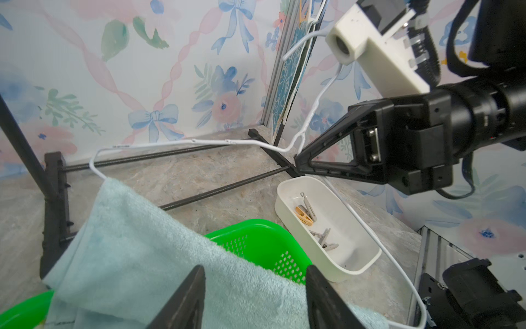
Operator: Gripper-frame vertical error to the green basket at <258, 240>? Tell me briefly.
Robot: You'd move 16.9 cm down.
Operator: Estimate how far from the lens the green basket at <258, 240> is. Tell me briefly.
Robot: Estimated at 32.9 cm.
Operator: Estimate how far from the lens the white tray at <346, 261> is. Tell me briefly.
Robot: Estimated at 42.3 cm.
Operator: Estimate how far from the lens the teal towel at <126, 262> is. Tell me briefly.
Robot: Estimated at 18.3 cm.
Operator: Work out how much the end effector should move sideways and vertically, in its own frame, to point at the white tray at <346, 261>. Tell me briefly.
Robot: Move 20.0 cm right and 28.3 cm down.
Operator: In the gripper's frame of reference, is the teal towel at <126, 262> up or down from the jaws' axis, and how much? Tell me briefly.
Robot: Shift 7.4 cm down.
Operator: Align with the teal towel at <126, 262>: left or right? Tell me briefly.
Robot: For the teal towel at <126, 262>, it's left.
